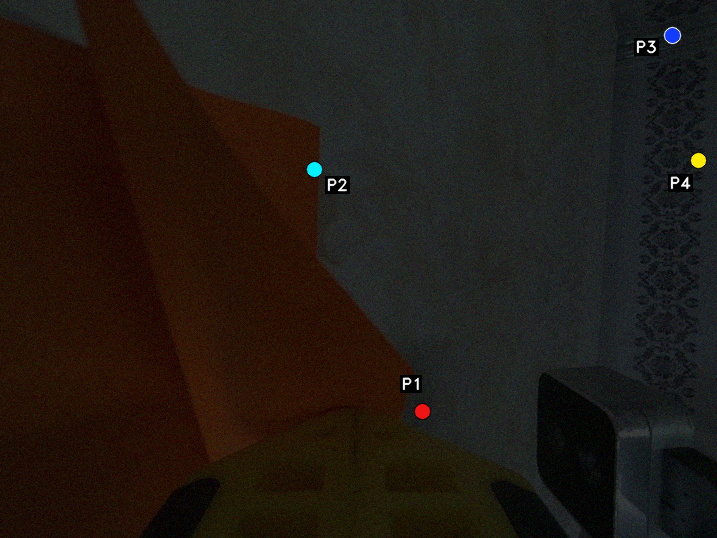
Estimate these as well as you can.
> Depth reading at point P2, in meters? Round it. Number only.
0.14
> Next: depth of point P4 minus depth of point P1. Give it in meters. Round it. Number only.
0.41
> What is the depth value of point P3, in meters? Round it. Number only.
0.64
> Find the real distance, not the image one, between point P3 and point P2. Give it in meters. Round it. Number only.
0.77
